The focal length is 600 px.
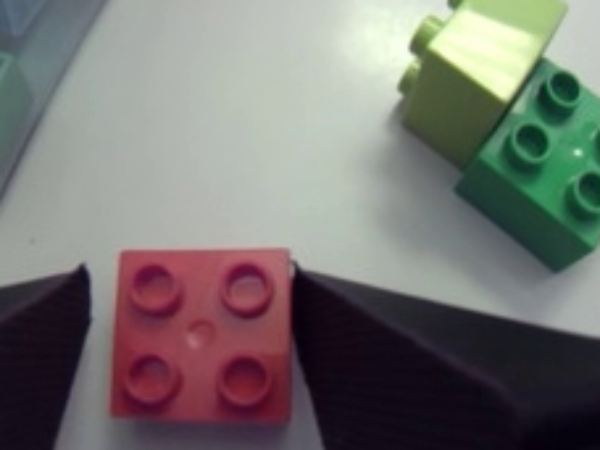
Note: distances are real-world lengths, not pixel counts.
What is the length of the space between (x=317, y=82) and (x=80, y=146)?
0.192ft

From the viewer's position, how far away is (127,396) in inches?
3.93

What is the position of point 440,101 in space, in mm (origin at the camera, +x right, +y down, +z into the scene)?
(29, -24, 118)

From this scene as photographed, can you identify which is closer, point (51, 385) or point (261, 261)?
point (51, 385)

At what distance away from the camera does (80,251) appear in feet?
0.410

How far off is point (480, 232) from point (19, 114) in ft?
0.347

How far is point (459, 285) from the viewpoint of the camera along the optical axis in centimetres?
12.5

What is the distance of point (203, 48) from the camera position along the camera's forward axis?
142 mm

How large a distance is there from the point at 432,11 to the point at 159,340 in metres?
0.105

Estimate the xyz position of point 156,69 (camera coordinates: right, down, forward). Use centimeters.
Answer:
(-3.5, -3.8, 13.9)

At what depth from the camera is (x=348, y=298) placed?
0.086 metres

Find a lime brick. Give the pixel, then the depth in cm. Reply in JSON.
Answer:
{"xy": [482, 61], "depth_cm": 10.6}

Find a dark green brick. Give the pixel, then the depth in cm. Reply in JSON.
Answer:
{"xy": [556, 164], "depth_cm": 11.3}

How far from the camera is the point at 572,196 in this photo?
10.8 centimetres

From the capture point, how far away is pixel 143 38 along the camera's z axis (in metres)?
0.142

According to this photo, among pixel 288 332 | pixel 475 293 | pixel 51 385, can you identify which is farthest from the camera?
pixel 475 293

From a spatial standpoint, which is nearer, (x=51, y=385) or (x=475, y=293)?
(x=51, y=385)

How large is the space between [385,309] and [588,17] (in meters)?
0.119

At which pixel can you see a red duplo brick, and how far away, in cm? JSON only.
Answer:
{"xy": [206, 338], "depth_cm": 10.4}

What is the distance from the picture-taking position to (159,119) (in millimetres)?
135
